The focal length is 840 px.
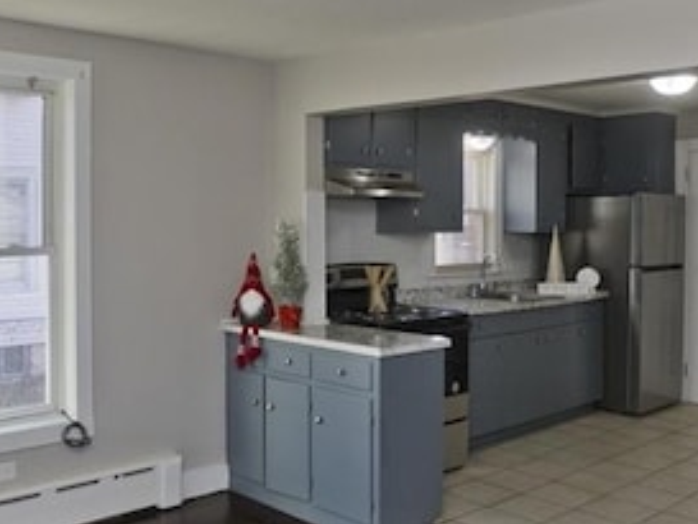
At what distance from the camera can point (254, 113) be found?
4.69m

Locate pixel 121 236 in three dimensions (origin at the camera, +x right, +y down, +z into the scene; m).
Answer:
(-1.15, -0.13, 4.13)

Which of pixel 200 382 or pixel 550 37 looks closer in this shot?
pixel 550 37

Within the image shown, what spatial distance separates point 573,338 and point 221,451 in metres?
2.80

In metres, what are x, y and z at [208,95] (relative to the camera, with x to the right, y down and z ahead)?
(-0.77, -0.90, 4.47)

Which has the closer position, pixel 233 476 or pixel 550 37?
pixel 550 37

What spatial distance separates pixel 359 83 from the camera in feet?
14.0

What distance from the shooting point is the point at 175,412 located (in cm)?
439

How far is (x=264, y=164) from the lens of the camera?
4757 mm

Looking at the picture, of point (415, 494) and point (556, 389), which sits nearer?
point (415, 494)

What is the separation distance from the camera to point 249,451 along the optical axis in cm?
446

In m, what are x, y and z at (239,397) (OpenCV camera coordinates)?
(-0.61, 0.74, 4.52)

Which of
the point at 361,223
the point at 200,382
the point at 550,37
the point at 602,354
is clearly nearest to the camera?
the point at 550,37

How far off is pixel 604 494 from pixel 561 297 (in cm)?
183

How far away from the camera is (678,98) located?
242 inches

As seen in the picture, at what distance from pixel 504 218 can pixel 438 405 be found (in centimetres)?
263

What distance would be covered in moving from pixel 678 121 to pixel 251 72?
3786 millimetres

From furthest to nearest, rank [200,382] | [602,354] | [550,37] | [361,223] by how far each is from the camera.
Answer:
[602,354] > [361,223] > [200,382] > [550,37]

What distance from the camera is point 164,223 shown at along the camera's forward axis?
4.31m

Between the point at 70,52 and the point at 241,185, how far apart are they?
1.19 meters

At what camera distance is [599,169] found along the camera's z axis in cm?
686

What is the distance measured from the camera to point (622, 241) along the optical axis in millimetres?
6343

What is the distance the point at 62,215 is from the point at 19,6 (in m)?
1.01
